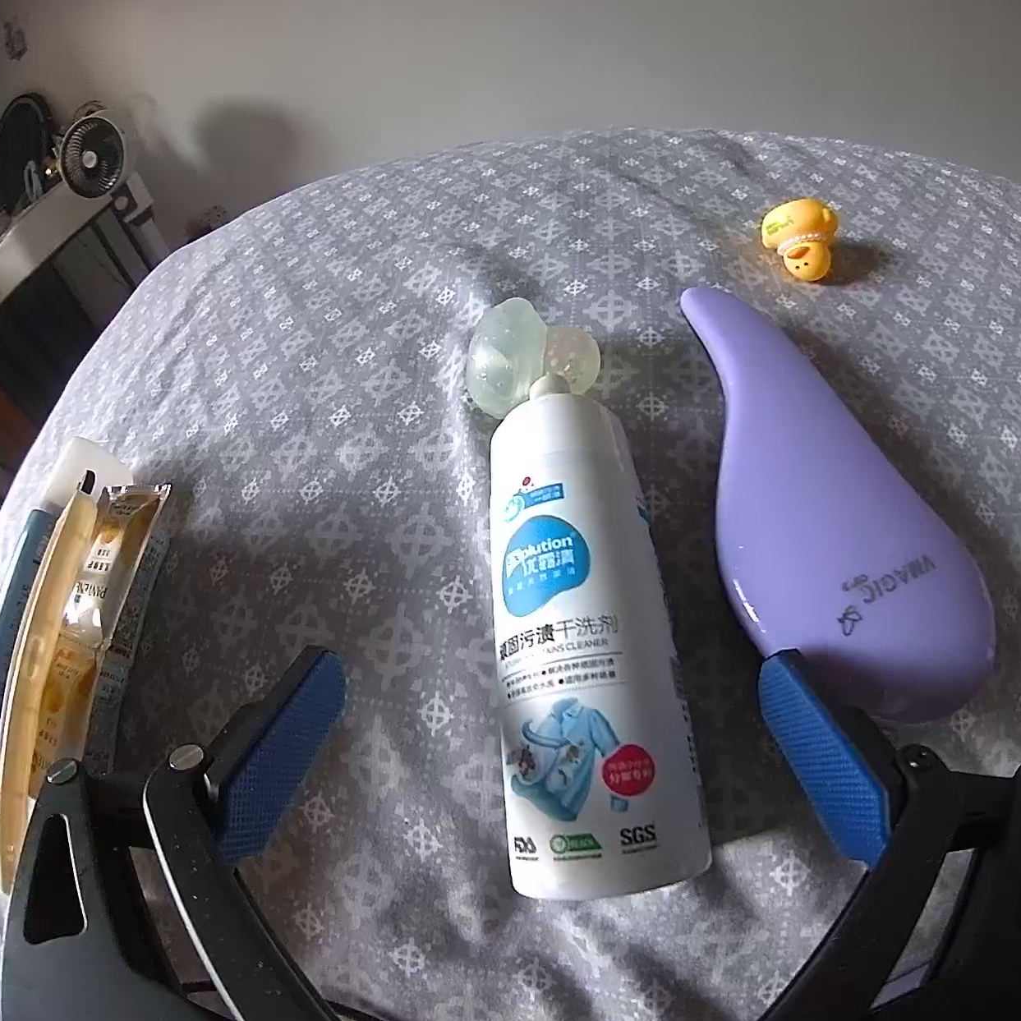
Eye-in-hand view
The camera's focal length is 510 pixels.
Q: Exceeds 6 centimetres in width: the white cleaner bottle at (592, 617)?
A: no
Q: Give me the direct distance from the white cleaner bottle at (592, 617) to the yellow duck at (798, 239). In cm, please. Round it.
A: about 22 centimetres
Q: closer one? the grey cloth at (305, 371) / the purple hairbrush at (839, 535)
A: the purple hairbrush
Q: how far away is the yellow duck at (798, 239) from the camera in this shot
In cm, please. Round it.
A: about 20 centimetres
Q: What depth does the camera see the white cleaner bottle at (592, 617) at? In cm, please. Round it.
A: about 10 centimetres
